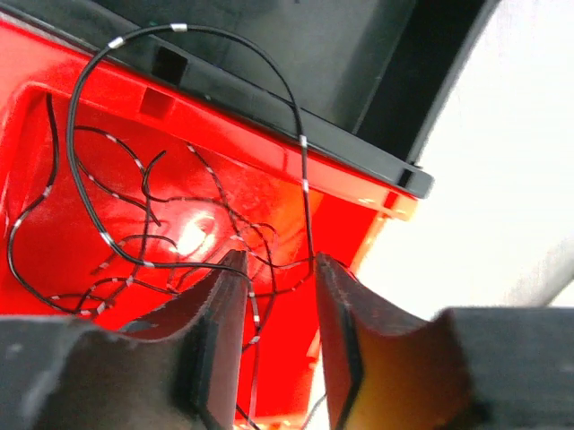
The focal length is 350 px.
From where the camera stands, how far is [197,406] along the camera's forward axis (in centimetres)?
7.1

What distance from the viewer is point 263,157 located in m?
0.103

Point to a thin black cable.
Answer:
(303,156)

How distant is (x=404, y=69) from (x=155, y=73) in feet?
0.495

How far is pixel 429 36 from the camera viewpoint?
0.182m

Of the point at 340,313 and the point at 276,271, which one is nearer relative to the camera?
the point at 340,313

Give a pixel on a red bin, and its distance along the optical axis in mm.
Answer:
[345,210], 201 mm

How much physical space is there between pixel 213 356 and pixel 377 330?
1.65 inches

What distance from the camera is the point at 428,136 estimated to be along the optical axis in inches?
7.00

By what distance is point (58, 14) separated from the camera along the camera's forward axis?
0.071 metres

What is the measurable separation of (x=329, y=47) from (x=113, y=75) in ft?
0.429

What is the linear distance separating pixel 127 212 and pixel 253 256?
2.93 inches

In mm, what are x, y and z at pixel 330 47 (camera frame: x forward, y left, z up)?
(181, -22, 88)

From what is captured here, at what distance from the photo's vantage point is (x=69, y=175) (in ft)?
0.484

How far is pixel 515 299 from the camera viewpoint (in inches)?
15.77

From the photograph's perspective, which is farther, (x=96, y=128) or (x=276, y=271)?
(x=276, y=271)

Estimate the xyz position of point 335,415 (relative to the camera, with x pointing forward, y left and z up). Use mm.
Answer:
(99, -14, -56)

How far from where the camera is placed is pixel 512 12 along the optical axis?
0.758 ft

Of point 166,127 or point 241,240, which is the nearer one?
point 166,127
